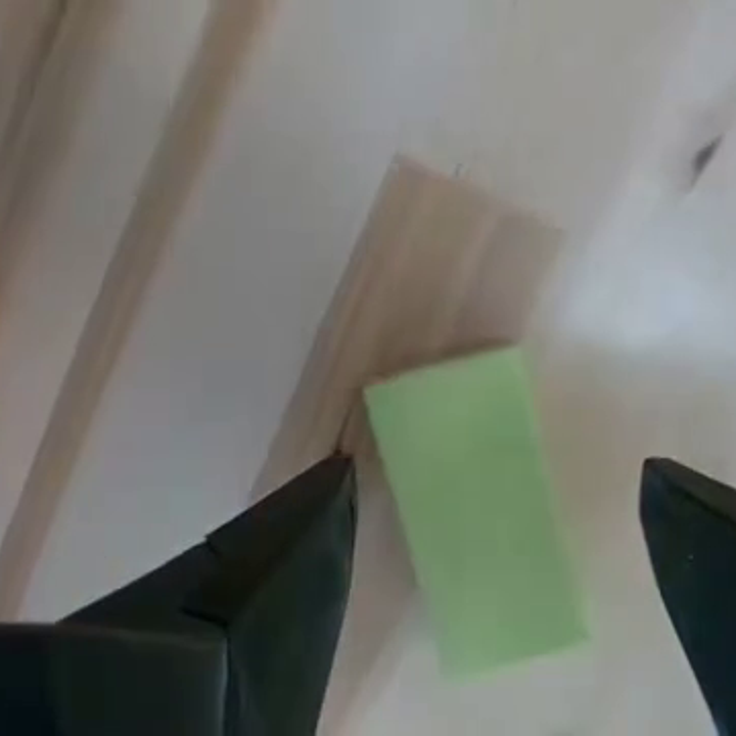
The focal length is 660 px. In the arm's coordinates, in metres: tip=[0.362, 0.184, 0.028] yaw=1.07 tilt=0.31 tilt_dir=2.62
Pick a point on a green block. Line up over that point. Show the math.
Green block: at (473, 501)
Going straight down, the gripper lands at: (493, 463)
Offset right in the image ~ -0.004 m
Offset up in the image ~ -0.008 m
Image right, in the arm's axes = (cos(yaw), sin(yaw)) = (cos(1.07), sin(1.07)) = (0.480, 0.877)
Image up, in the arm's axes = (-sin(yaw), cos(yaw)) = (-0.877, 0.480)
Move = offset right * image right + offset up * image up = -0.004 * (0.480, 0.877) + (-0.008) * (-0.877, 0.480) = (0.005, -0.007) m
New position = tip + move = (0.362, 0.184) + (0.005, -0.007) = (0.367, 0.177) m
Distance to move = sqrt(0.005**2 + (-0.007)**2) = 0.009 m
Already lined up (within 0.02 m)? 0.009 < 0.02, so yes
